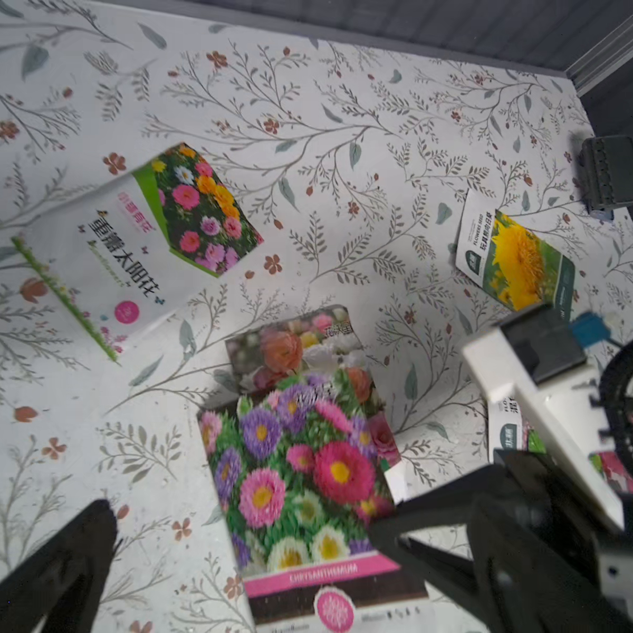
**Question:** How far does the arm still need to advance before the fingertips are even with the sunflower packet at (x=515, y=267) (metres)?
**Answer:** 0.331 m

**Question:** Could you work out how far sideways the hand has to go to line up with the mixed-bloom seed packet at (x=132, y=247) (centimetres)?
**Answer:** 11.3 cm left

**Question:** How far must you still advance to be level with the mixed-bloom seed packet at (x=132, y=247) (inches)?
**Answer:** 7.7 in

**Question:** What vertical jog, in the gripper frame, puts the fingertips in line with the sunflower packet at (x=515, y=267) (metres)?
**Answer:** 0.051 m down

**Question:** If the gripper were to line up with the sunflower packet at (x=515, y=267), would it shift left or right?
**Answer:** Right

